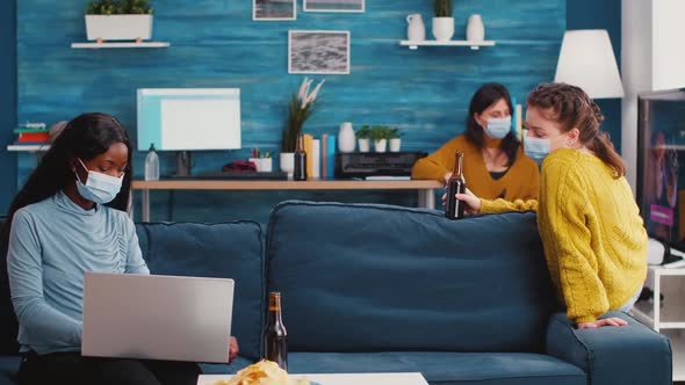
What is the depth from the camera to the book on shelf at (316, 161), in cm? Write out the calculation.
Edges: (316, 138), (316, 179)
True size across the view ≈ 24.2 cm
Size in the image = 179 - 138 = 41 px
Focal length ≈ 970 px
Depth = focal length × true size / size in the image = 970 × 24.2 / 41 = 572.5 cm
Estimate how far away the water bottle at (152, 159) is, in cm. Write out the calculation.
Edges: (152, 143), (151, 180)
True size across the view ≈ 21.8 cm
Size in the image = √((152 - 151)² + (180 - 143)²) = 37 px
Depth = focal length × true size / size in the image = 970 × 21.8 / 37 = 571.5 cm
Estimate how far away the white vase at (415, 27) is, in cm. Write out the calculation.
Edges: (415, 13), (415, 41)
True size across the view ≈ 16.9 cm
Size in the image = 41 - 13 = 28 px
Depth = focal length × true size / size in the image = 970 × 16.9 / 28 = 585.5 cm
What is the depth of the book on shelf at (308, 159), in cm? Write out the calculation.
Edges: (307, 133), (311, 179)
True size across the view ≈ 27.4 cm
Size in the image = √((311 - 307)² + (179 - 133)²) = 46 px
Depth = focal length × true size / size in the image = 970 × 27.4 / 46 = 577.8 cm
